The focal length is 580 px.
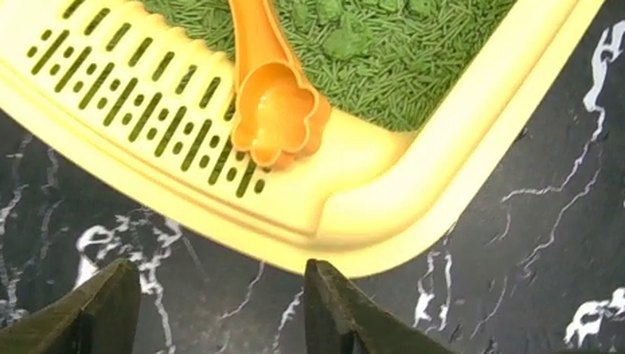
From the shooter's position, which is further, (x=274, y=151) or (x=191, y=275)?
(x=191, y=275)

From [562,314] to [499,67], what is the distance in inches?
7.14

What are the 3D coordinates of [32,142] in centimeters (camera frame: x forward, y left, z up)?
(33.7, 16.9, 2.1)

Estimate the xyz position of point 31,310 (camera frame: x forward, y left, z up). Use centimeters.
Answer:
(33.6, 17.2, -8.1)

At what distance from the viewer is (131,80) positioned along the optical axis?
0.822 ft

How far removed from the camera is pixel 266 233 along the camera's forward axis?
25.3 cm

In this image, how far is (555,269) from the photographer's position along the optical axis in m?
0.345

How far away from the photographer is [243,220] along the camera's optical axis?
251 mm

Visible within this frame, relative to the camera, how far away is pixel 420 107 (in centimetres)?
32.5

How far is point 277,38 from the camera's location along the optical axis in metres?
0.242

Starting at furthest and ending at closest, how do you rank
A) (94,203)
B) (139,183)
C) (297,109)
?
1. (94,203)
2. (139,183)
3. (297,109)

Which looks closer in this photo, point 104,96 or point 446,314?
point 104,96

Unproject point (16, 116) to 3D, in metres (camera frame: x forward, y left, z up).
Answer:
(0.256, 0.136, 0.028)

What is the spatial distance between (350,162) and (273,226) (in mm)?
42

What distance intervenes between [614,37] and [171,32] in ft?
0.810

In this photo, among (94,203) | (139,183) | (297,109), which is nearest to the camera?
(297,109)

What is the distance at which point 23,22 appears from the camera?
0.810ft

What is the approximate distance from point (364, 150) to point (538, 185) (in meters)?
0.142

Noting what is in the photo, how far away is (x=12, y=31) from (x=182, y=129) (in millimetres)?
87

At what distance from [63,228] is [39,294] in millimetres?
44

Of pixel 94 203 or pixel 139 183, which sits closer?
pixel 139 183

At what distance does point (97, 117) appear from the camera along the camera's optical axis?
24.6 centimetres

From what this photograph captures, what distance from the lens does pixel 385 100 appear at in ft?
1.061
